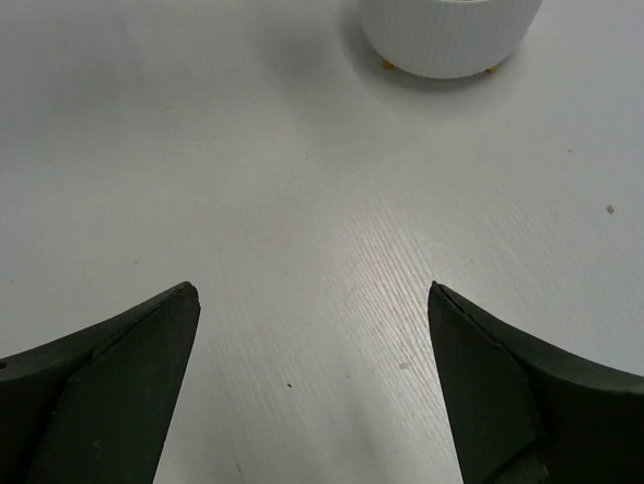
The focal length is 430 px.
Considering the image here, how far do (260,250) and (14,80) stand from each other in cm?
30.7

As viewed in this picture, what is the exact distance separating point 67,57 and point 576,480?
0.504 metres

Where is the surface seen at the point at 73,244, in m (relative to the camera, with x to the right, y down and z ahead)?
(-0.201, 0.002, 0.347)

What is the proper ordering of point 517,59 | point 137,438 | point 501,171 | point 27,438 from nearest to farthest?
point 27,438
point 137,438
point 501,171
point 517,59

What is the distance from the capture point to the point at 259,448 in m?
0.282

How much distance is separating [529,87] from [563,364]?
0.345m

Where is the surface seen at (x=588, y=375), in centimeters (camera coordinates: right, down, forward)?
(4.7, 2.3, 7.3)

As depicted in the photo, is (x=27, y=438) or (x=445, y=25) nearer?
(x=27, y=438)

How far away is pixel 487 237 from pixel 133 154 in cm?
30.0

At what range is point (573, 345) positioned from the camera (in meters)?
0.286

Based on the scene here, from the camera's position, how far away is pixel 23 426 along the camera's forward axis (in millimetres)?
67

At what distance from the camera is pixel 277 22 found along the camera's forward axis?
40.9 centimetres

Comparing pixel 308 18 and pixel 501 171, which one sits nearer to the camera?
pixel 501 171

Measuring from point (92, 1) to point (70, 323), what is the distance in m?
0.332

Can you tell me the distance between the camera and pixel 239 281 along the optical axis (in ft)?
1.062

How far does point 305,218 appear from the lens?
337 mm

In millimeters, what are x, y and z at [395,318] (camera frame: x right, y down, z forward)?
(52, 54, 304)

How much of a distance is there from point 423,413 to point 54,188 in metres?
0.348

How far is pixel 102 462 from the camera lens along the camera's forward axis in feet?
0.294

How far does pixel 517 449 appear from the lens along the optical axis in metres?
0.079

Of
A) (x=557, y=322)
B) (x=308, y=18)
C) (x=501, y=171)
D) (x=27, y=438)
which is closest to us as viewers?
(x=27, y=438)

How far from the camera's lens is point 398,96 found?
368mm
